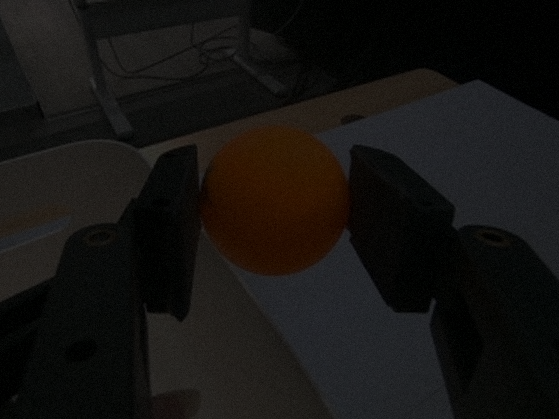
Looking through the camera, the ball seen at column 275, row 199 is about 105 millimeters away.
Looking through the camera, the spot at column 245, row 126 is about 539 millimeters away.
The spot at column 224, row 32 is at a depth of 2402 millimeters.
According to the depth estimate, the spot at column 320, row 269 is 352 millimeters from the camera.
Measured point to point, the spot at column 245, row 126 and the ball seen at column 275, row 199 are 452 millimeters apart.
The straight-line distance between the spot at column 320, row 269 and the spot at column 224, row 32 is 2406 millimeters.
